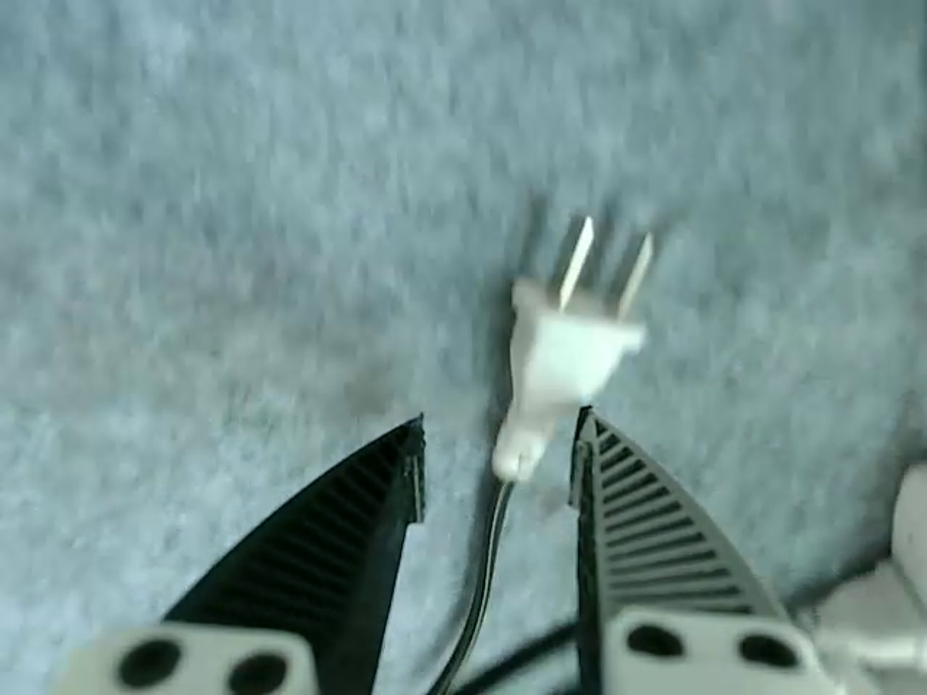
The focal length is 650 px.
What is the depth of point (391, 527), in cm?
10.7
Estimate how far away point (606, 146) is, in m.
0.12
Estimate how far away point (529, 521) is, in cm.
15.1
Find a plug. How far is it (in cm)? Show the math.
Location: (571, 340)
Edge pixels: (512, 345), (621, 358)
Size in pixels = √((621 - 512)² + (358 - 345)²) = 110 px
True size ≈ 2.1 cm
Distance = focal length × true size / size in pixels = 650 × 2.1 / 110 = 12.4 cm
